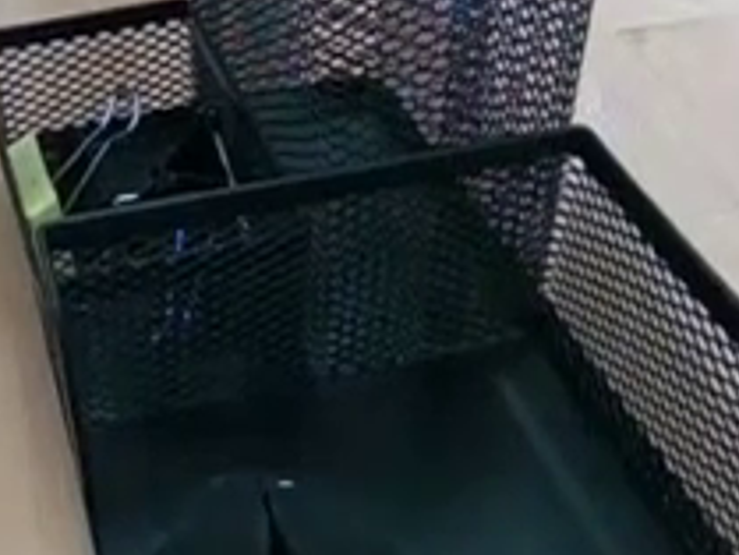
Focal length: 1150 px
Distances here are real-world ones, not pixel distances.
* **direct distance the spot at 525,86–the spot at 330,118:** 38mm
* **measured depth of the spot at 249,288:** 218mm
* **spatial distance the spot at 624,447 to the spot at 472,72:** 77mm
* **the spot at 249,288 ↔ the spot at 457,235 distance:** 43mm
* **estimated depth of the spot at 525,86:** 231mm
